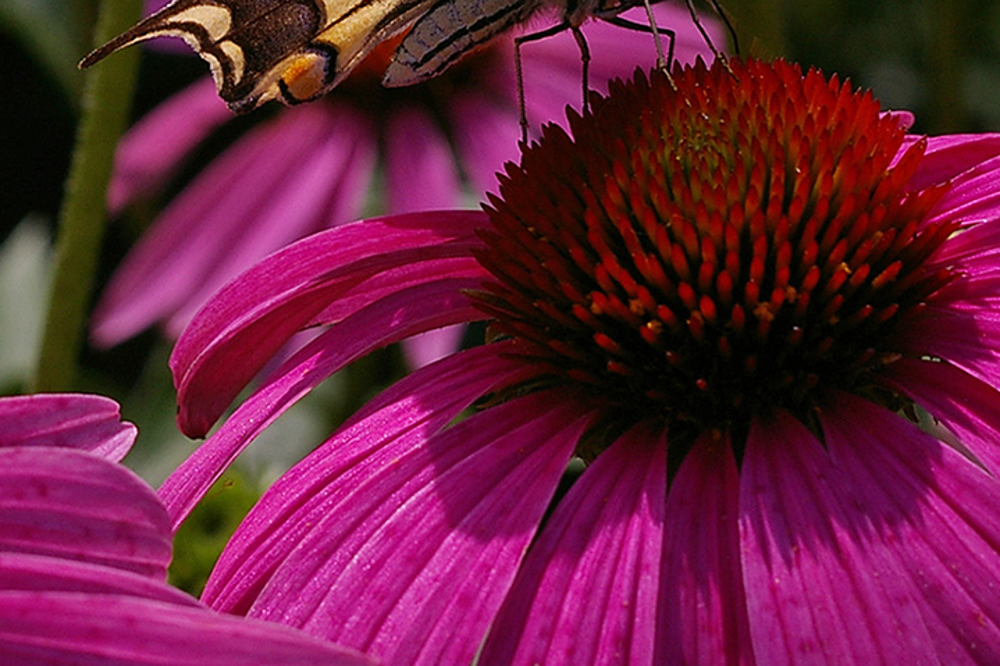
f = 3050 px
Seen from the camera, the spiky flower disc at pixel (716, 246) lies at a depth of 229 mm.
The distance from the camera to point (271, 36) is 262 mm.
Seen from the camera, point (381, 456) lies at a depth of 222 mm.
